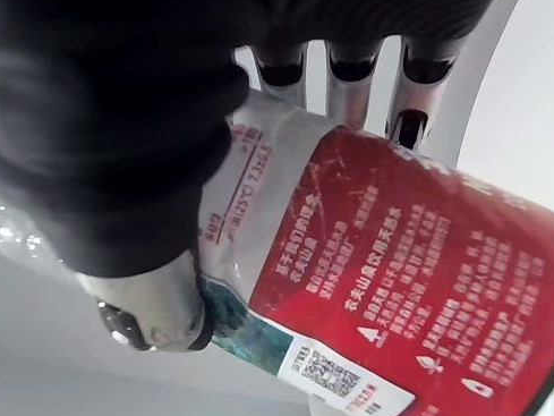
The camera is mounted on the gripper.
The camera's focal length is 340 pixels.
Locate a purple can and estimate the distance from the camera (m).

I can't answer that: there isn't a purple can in the photo.

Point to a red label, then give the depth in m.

(434, 277), 0.082 m

